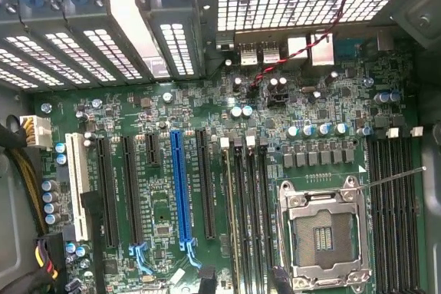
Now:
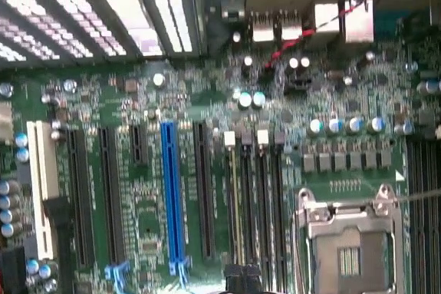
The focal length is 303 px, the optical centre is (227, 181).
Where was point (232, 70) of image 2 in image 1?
[225, 88]
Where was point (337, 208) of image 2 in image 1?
[312, 195]
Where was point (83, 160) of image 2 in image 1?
[109, 162]
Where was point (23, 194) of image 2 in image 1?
[61, 191]
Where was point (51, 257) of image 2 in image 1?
[86, 239]
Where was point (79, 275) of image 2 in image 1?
[107, 254]
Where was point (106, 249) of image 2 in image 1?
[128, 233]
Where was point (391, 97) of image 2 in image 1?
[353, 106]
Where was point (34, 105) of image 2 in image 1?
[68, 119]
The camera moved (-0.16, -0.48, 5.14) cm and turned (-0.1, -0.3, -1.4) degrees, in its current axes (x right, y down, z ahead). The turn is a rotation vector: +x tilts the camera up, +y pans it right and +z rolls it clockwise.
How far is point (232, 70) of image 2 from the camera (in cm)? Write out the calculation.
Same point in image 1: (225, 88)
Lens distortion: small
Without the rotation = (225, 88) rotated by (0.1, 0.3, 1.4) degrees = (229, 87)
Disparity in y = 87 - 70 = 17 px
Pixels from centre = 87 - 181 = -94 px
Depth = (focal length * move down - pixels from centre * move ahead) / disparity = (303 * (-0.48) - (-94) * 5.14) / 17 = (-145.44 - (-483.16)) / 17 = 337.72 / 17 = 19.9 cm
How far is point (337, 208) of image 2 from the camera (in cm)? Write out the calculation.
Same point in image 1: (312, 195)
Lens distortion: small
Without the rotation = (312, 195) rotated by (0.1, 0.3, 1.4) degrees = (313, 197)
Disparity in x = 313 - 337 = -24 px
Pixels from centre = 313 - 227 = 86 px
Depth = (focal length * move right - pixels from centre * move ahead) / disparity = (303 * (-0.16) - 86 * 5.14) / (-24) = (-48.48 - 442.04) / (-24) = -490.52 / (-24) = 20.4 cm
